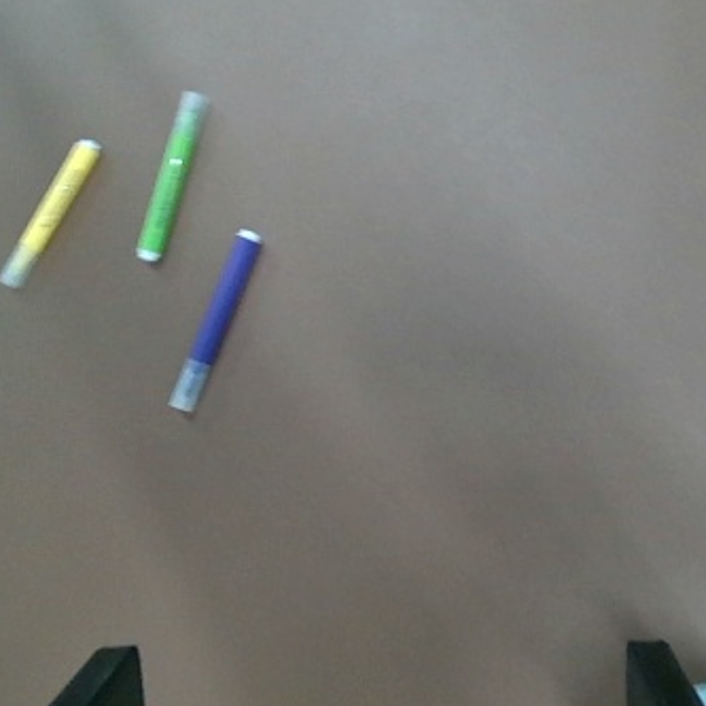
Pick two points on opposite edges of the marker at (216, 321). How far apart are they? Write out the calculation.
Actual size ≈ 13.2 cm
Opposite edges: (179, 411), (253, 232)
Apparent size = √((253 − 179)² + (411 − 232)²) = 194 px
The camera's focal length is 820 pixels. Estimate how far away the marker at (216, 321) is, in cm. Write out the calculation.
Depth = focal length × actual size ÷ apparent size = 820 × 13.2 ÷ 194 = 55.8 cm
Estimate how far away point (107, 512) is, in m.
0.575
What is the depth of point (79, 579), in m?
0.572
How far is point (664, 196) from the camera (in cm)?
47.5
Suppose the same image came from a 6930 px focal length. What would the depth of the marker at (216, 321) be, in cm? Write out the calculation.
Depth = focal length × actual size ÷ apparent size = 6930 × 13.2 ÷ 194 = 471.5 cm
